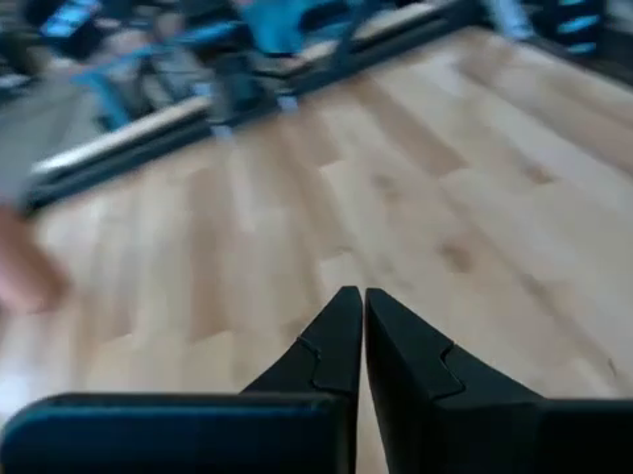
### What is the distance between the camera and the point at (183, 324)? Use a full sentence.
The camera sees the point at (183, 324) at a depth of 38 cm.

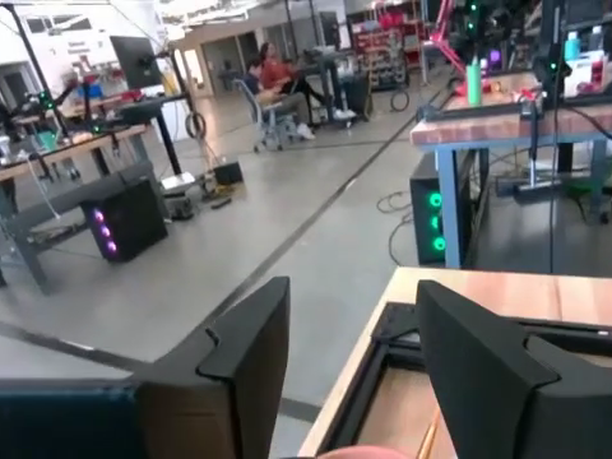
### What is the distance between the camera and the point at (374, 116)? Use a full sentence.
The camera sees the point at (374, 116) at a depth of 558 cm.

